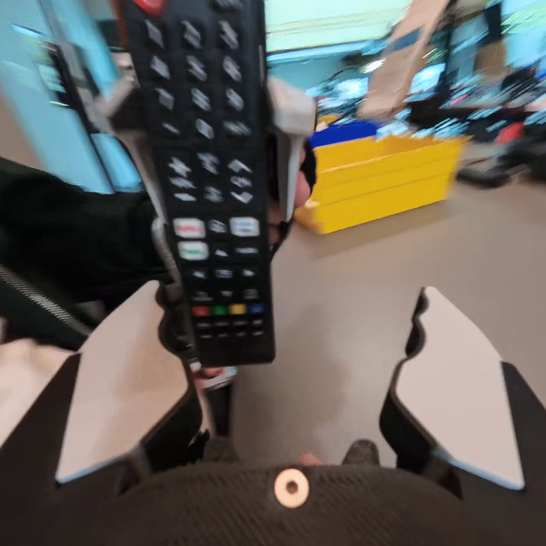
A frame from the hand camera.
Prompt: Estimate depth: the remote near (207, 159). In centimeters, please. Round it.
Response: The remote near (207, 159) has a depth from the camera of 12 cm.

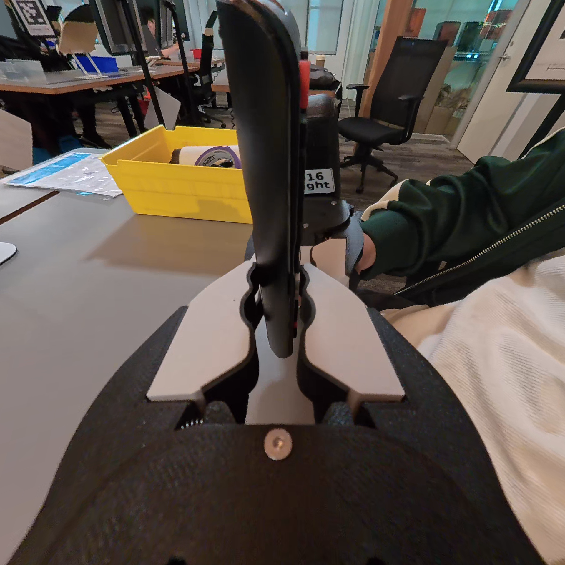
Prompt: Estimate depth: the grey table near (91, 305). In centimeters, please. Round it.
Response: The grey table near (91, 305) has a depth from the camera of 30 cm.

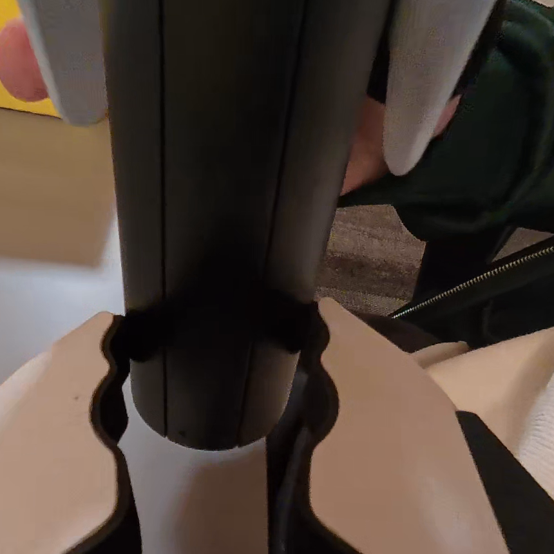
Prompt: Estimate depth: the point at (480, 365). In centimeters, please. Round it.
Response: The point at (480, 365) has a depth from the camera of 26 cm.

